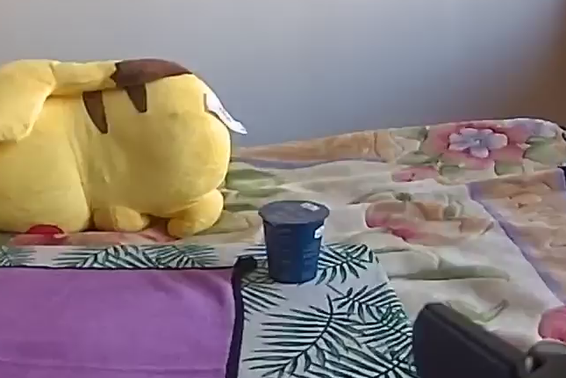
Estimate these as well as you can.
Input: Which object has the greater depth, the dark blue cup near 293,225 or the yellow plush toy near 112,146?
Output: The yellow plush toy.
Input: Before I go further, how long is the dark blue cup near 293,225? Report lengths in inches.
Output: 3.2 inches.
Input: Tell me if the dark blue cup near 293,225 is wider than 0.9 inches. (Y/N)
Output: Y.
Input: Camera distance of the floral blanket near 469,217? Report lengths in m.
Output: 0.800 metres.
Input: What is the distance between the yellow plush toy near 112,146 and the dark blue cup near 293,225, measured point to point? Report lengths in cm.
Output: 30.7 centimetres.
